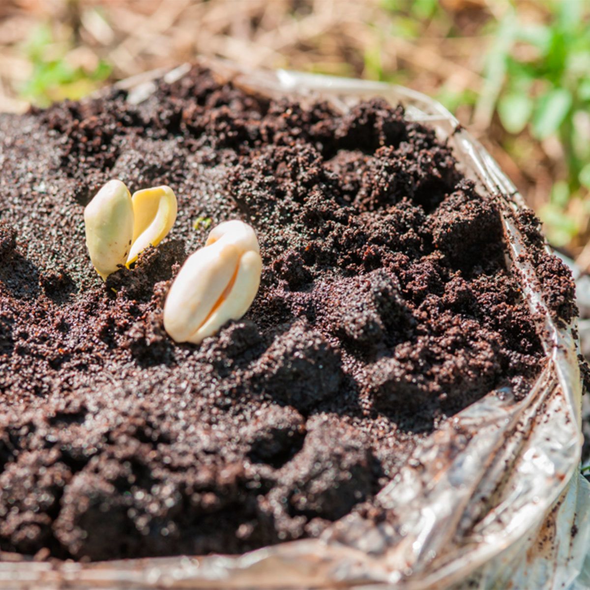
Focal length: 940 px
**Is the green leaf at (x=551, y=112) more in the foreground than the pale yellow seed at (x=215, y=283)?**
No

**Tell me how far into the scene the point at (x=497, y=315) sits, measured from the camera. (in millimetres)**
The camera is 170 millimetres from the point at (x=497, y=315).

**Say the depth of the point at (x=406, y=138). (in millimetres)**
It's 193 millimetres away.

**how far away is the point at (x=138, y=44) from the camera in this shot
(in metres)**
About 0.311 metres.

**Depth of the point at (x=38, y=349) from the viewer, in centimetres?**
It's 16.6 centimetres away.

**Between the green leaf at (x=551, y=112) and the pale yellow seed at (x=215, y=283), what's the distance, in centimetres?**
13.6 centimetres or so.

